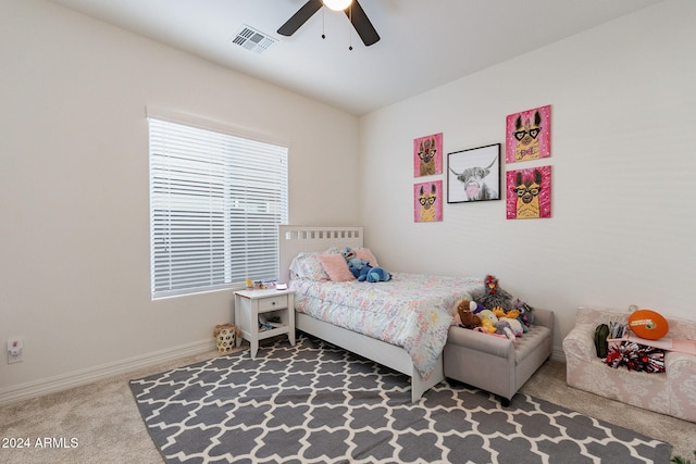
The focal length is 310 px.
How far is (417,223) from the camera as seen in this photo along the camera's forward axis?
13.0ft

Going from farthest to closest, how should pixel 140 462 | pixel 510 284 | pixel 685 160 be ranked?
pixel 510 284, pixel 685 160, pixel 140 462

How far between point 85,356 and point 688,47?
205 inches

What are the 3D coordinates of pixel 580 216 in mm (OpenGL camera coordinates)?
(2061, 135, -2734)

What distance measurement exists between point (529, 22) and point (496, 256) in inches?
83.9

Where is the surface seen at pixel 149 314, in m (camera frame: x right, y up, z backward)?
(-1.81, -0.75, -2.80)

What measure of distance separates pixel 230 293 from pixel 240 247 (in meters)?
0.52

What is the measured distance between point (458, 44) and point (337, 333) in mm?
2918

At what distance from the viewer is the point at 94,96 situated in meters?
2.54

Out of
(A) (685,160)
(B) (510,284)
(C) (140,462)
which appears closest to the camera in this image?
(C) (140,462)

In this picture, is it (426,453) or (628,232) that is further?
(628,232)

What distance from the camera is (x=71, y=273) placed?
244cm

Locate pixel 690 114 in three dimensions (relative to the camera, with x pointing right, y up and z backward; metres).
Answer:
(2.53, 0.87, -2.28)

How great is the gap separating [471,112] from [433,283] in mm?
1946

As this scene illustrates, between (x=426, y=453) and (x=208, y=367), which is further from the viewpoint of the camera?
(x=208, y=367)

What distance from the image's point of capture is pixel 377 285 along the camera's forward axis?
10.1 feet

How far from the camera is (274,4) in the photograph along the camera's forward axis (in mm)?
2346

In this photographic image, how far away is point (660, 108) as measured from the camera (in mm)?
2389

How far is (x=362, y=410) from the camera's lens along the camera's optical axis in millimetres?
2066

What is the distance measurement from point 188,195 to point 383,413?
8.57ft

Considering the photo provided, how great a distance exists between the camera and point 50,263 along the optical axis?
2.36 meters

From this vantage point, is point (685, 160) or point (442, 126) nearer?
point (685, 160)

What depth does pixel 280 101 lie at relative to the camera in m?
3.76
